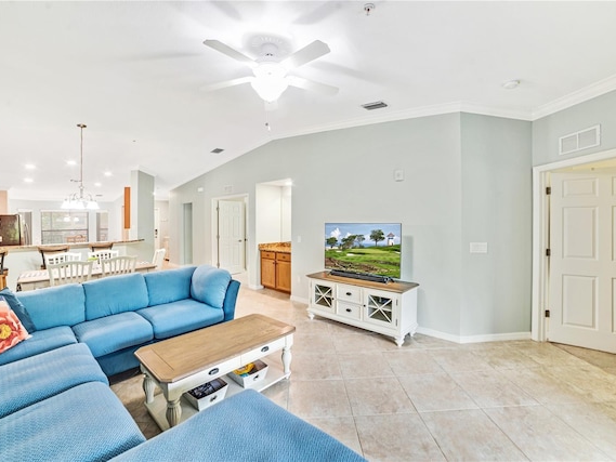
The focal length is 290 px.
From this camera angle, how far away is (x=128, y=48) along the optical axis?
2.34 meters

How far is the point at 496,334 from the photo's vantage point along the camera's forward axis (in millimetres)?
3328

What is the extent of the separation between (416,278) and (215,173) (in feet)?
16.2

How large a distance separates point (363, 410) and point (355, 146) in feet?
10.6

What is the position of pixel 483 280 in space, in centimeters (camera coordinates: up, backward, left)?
(-58, -333, -203)

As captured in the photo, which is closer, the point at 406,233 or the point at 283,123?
the point at 406,233

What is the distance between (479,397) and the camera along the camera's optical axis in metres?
2.25

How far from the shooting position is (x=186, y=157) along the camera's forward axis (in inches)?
231

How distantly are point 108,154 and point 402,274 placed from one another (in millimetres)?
5431

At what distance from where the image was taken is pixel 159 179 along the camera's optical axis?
7.34 metres

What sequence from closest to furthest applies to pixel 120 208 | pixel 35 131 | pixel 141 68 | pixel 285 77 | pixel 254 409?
pixel 254 409
pixel 285 77
pixel 141 68
pixel 35 131
pixel 120 208

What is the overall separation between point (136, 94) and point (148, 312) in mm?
2324

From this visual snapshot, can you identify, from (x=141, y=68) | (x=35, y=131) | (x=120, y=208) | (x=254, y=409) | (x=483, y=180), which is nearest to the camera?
(x=254, y=409)

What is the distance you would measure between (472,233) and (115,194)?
1089 centimetres

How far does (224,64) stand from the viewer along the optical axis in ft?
8.66

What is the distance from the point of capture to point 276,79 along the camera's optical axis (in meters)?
2.07

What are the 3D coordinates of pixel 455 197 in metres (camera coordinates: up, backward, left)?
(0.39, -3.32, -1.70)

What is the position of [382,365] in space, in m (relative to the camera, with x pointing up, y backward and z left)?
(-1.29, -2.79, -0.72)

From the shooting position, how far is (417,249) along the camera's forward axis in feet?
11.7

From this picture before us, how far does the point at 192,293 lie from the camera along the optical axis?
3.37 meters

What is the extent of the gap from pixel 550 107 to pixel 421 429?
3.46m

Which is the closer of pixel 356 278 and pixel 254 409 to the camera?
pixel 254 409

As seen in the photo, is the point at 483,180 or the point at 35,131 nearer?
the point at 483,180
